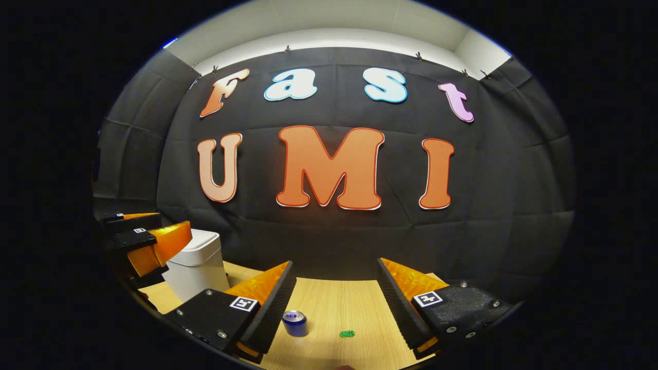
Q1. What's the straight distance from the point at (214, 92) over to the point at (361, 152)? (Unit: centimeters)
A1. 96.7

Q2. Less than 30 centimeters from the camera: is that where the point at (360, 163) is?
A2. No

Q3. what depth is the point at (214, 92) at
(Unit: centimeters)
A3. 64.8

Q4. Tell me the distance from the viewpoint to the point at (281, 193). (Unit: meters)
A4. 0.633

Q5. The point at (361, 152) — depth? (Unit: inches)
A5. 24.9

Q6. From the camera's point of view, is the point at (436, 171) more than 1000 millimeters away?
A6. No

